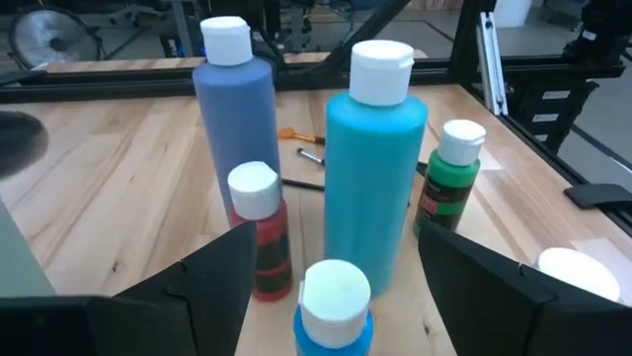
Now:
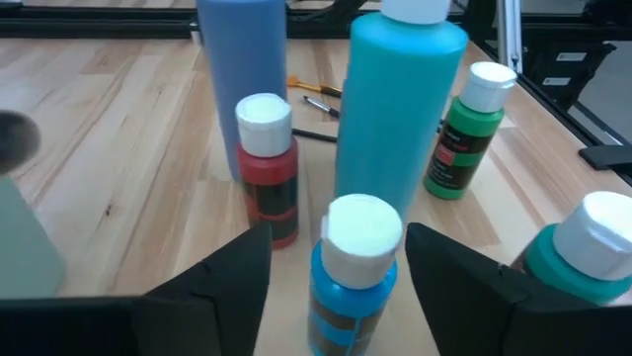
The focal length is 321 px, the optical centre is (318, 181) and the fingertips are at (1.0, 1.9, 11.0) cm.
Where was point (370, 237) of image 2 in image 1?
[342, 301]
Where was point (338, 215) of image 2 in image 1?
[313, 280]
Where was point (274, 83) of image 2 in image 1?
[264, 148]
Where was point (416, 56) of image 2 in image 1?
[381, 134]
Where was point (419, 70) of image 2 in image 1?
[384, 145]
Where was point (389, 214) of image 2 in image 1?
[359, 278]
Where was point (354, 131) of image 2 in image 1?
[333, 194]
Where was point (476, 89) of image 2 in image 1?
[450, 146]
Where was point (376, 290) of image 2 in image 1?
[355, 348]
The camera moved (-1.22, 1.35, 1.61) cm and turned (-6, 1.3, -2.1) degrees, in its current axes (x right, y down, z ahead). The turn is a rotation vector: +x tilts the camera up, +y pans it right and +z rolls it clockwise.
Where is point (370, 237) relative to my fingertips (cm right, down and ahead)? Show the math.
In image 1: (342, 301)
Lens distortion: small
Corrected for the turn = (342, 301) rotated by (6, -1.3, 2.1) degrees = (330, 265)
Parallax in x = 330 − 370 = -40 px
Pixels from centre = 330 − 318 = 12 px
Depth = (focal length × move right − pixels from centre × move ahead) ÷ parallax = (321 × (-1.22) − 12 × 1.61) ÷ (-40) = (-391.62 − 19.32) ÷ (-40) = -410.94 ÷ (-40) = 10.3 cm
Right of the camera = (x − centre x) × depth ÷ focal length = (370 − 318) × 10.3 ÷ 321 = 1.7 cm
Down from the camera = (y − centre y) × depth ÷ focal length = (237 − 181) × 10.3 ÷ 321 = 1.8 cm
From the fingertips = (right, down, depth) − fingertips = (1.7, 1.8, 10.3) − (1.0, 1.9, 11.0) = (0.7, -0.1, -0.7) cm
Between the fingers? yes
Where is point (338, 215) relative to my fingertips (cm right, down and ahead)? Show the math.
In image 1: (313, 280)
Lens distortion: small
Corrected for the turn = (313, 280) rotated by (6, -1.3, 2.1) degrees = (303, 244)
Parallax in x = 303 − 338 = -35 px
Pixels from centre = 303 − 318 = -15 px
Depth = (focal length × move right − pixels from centre × move ahead) ÷ parallax = (321 × (-1.22) − (-15) × 1.61) ÷ (-35) = (-391.62 − (-24.15)) ÷ (-35) = -367.47 ÷ (-35) = 10.5 cm
Right of the camera = (x − centre x) × depth ÷ focal length = (338 − 318) × 10.5 ÷ 321 = 0.7 cm
Down from the camera = (y − centre y) × depth ÷ focal length = (215 − 181) × 10.5 ÷ 321 = 1.1 cm
From the fingertips = (right, down, depth) − fingertips = (0.7, 1.1, 10.5) − (1.0, 1.9, 11.0) = (-0.3, -0.8, -0.5) cm
Between the fingers? yes
